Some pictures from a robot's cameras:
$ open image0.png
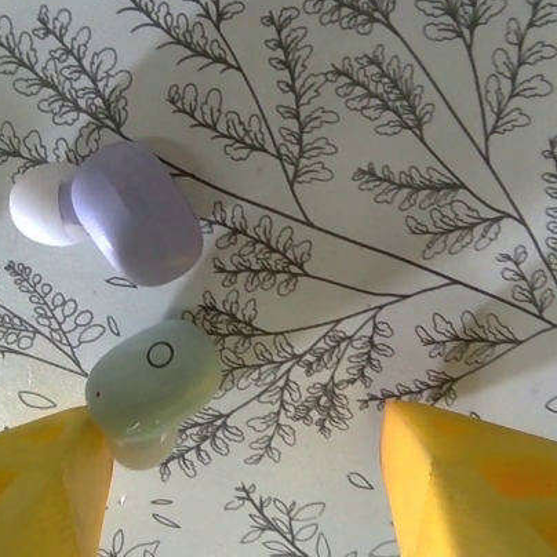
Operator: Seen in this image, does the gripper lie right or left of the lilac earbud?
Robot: right
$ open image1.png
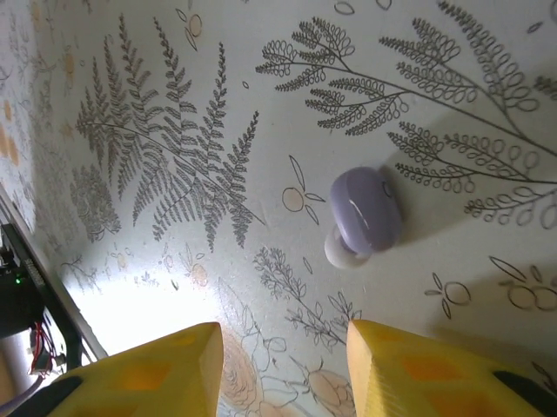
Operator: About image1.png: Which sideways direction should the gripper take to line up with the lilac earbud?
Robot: right
